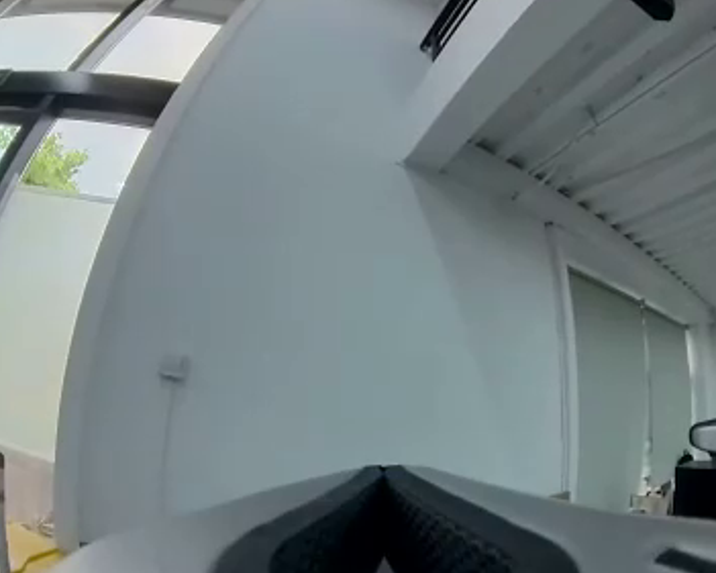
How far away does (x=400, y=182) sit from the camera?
1.548 m

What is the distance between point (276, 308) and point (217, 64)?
1390mm

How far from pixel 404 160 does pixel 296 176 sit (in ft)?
1.961

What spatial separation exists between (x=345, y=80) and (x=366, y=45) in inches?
19.70

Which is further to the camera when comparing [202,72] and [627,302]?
[627,302]

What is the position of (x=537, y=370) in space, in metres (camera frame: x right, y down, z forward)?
(0.992, 0.453, 1.502)

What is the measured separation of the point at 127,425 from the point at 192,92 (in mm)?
1474

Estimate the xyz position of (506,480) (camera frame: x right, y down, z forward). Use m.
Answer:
(0.720, 0.941, 1.229)

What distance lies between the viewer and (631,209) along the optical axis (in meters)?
1.866

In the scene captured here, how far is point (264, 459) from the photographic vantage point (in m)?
0.957

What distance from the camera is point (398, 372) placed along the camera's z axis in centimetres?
122.4

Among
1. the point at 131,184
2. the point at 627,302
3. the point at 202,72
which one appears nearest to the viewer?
the point at 131,184

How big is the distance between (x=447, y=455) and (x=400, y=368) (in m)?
0.446

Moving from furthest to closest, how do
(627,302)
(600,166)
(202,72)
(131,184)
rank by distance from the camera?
(627,302) > (600,166) > (202,72) > (131,184)

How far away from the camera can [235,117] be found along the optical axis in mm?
1352

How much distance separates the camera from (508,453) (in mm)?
1278

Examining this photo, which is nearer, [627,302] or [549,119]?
[549,119]

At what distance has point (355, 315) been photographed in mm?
1243

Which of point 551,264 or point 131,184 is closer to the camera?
point 131,184

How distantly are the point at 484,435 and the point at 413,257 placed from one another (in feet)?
2.970

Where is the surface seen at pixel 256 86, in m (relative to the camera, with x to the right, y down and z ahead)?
(-0.536, -1.045, 1.451)

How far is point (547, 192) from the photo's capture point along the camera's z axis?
1.886 meters

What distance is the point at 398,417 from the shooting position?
3.814ft
